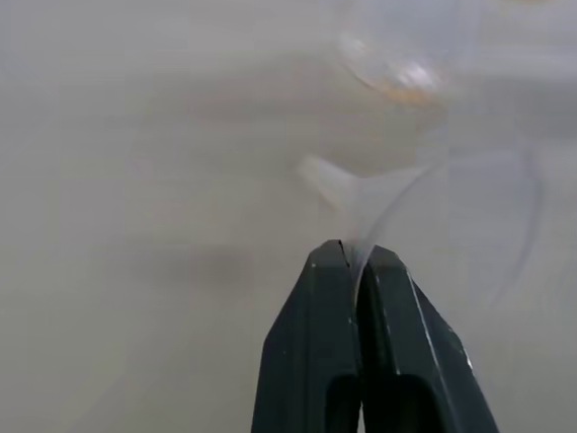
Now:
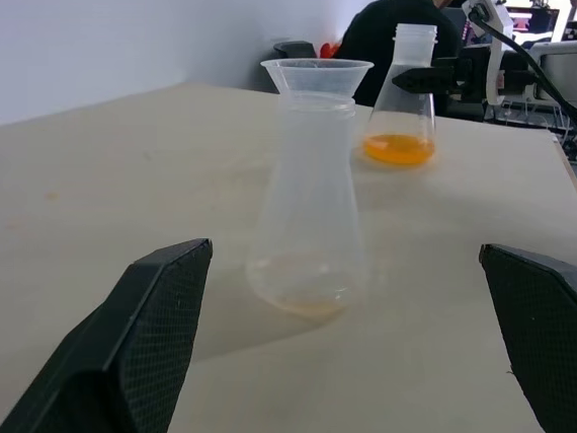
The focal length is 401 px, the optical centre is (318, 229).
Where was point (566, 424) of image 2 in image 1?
on the gripper
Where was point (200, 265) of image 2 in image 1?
on the gripper
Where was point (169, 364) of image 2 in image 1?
on the gripper
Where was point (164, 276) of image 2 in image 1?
on the gripper
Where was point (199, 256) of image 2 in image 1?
on the gripper
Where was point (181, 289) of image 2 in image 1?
on the gripper
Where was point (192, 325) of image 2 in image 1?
on the gripper
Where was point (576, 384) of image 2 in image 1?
on the gripper
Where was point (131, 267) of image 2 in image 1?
on the gripper
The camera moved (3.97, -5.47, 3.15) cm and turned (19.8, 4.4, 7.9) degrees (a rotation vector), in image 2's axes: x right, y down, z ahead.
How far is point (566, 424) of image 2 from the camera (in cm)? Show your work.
Match in image 1: it moves with the camera, so can't triangulate
Depth by eye ~ 6.8 cm
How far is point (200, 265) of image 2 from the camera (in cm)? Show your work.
Match in image 1: it moves with the camera, so can't triangulate
Depth by eye ~ 9.5 cm
